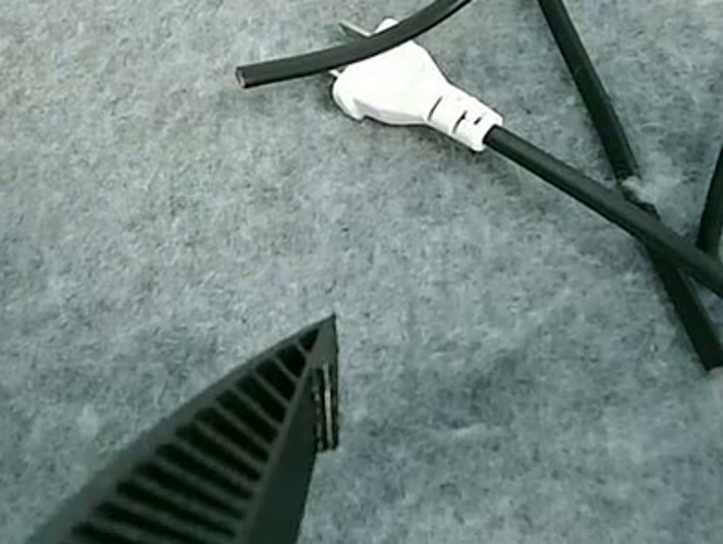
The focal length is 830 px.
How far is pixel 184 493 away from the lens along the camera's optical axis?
9.5 cm

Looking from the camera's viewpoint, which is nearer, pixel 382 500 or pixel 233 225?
pixel 382 500

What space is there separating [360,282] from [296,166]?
0.035 m

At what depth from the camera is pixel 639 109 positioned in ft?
0.606

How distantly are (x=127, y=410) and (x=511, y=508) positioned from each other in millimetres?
88

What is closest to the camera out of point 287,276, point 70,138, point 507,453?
point 507,453

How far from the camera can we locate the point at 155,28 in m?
0.226

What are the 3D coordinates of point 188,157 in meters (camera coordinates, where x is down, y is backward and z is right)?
(-0.029, -0.210, -0.044)

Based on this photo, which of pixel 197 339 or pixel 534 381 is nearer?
pixel 534 381

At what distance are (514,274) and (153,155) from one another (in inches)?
3.84

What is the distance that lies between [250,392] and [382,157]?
0.316ft

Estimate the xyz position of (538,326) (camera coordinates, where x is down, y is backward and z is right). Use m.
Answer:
(0.011, -0.175, 0.037)

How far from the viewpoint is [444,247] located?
7.32 inches

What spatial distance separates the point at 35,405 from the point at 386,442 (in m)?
0.084

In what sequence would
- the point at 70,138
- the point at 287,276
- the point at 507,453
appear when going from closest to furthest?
the point at 507,453 → the point at 287,276 → the point at 70,138

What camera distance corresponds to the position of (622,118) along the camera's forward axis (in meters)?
0.185

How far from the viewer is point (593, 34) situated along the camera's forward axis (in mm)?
193

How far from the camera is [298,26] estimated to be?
8.44 inches

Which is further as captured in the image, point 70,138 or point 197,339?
point 70,138

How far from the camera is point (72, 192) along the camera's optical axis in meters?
0.215

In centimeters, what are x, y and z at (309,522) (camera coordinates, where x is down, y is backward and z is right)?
(5.2, -17.5, -1.1)

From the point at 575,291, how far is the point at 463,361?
0.092 ft

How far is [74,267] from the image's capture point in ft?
0.681
